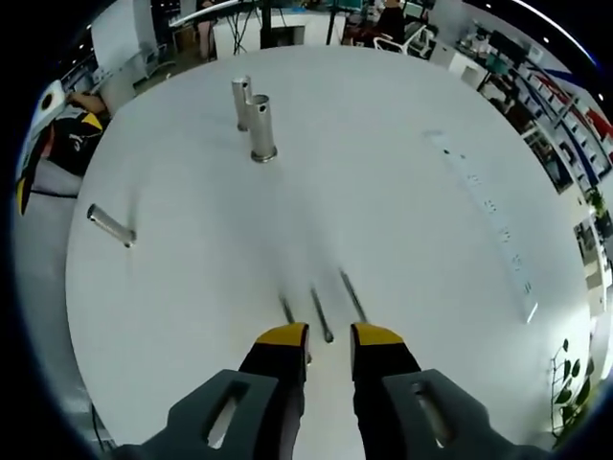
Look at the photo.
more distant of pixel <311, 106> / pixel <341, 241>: pixel <311, 106>
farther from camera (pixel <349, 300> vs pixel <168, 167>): pixel <168, 167>
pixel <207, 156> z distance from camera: 0.18 meters
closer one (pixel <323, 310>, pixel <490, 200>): pixel <323, 310>
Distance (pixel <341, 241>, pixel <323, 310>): 0.05 meters
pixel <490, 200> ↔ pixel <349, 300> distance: 0.24 meters
